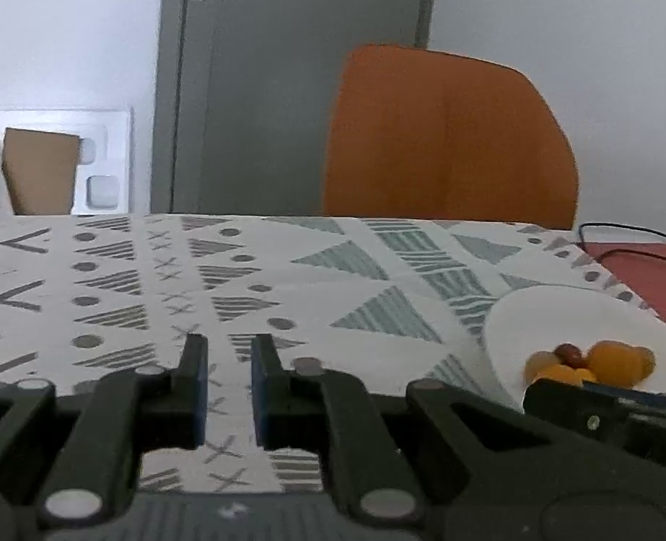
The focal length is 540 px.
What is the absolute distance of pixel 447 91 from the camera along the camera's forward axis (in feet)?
2.720

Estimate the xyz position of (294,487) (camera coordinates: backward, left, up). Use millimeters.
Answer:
(-250, 15, -107)

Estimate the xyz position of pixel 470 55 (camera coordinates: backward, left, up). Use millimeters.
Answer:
(-1531, -445, 646)

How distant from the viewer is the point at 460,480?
0.073 meters

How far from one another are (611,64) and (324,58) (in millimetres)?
938

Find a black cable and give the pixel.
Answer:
[655,235]

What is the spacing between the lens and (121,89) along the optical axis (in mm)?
1484

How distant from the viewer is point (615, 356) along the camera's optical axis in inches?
13.08

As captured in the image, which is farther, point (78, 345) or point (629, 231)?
point (629, 231)

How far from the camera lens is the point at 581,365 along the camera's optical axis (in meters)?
0.341

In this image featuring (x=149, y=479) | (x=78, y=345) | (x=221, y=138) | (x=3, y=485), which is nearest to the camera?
(x=3, y=485)

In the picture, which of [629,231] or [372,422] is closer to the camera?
[372,422]

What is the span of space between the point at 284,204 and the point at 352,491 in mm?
1794

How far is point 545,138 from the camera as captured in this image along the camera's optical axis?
856 millimetres

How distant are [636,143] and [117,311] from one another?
108.3cm

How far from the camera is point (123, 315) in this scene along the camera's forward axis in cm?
33.7

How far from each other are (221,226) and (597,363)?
33.7 cm

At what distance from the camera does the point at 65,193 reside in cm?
151.4
